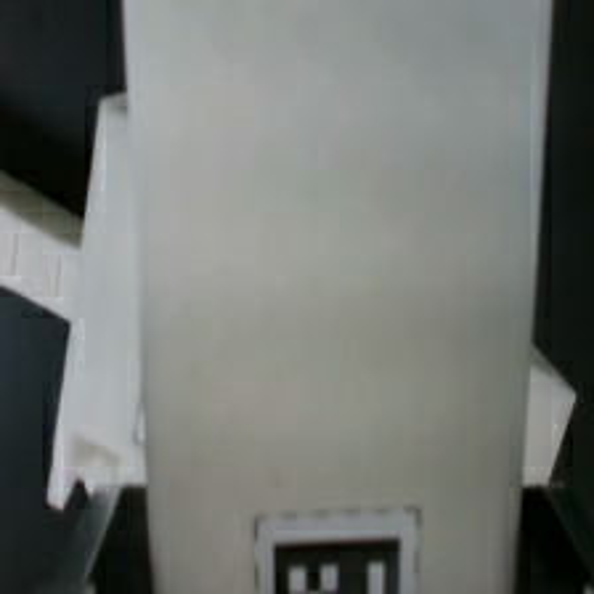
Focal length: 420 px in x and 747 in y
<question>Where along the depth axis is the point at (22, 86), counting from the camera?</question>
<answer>~21 centimeters</answer>
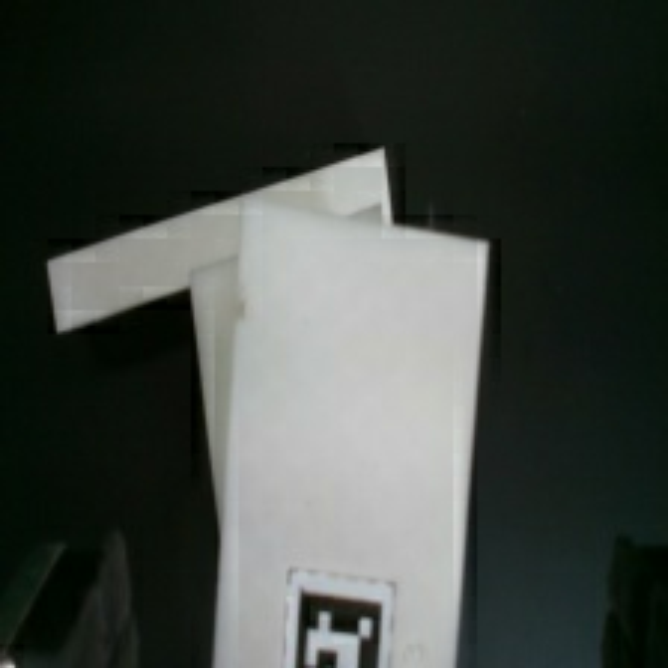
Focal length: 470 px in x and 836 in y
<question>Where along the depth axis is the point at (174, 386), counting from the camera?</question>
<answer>~27 centimeters</answer>
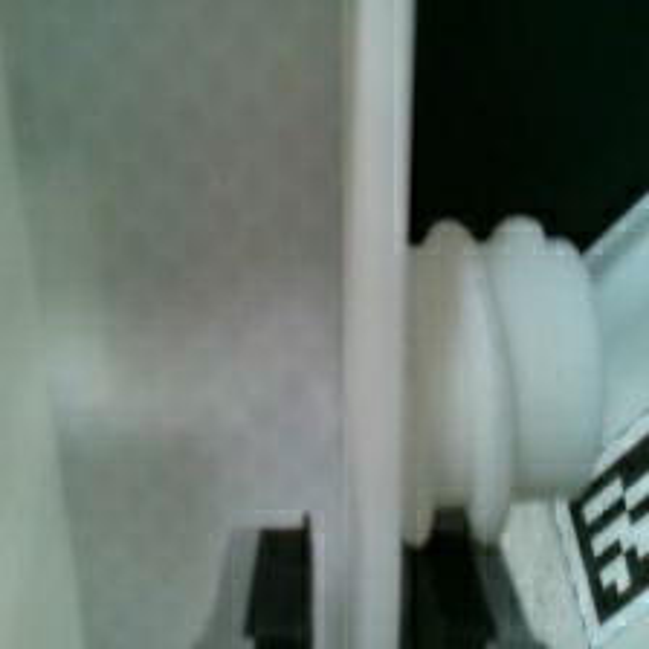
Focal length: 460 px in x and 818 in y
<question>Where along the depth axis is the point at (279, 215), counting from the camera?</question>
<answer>~9 centimeters</answer>
